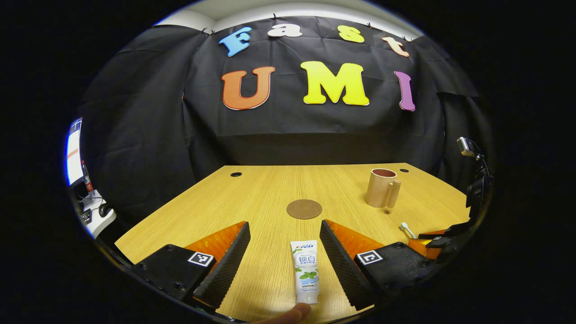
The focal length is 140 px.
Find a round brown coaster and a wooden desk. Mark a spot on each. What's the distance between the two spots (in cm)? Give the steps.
Round brown coaster: pixel (304, 209), depth ≈ 33.7 cm
Wooden desk: pixel (252, 189), depth ≈ 45.3 cm
Offset across the image ≈ 15.9 cm
Depth offset = 45.3 - 33.7 = 11.6 cm
Distance = √(offset across the image² + depth offset²) = √(15.9² + 11.6²) = 19.7 cm
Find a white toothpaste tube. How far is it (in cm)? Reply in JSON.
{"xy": [305, 270], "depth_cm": 15.8}
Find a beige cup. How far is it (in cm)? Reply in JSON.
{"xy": [382, 187], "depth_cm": 28.5}
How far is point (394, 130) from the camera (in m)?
0.612
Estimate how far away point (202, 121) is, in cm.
61.7
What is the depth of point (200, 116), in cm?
60.7
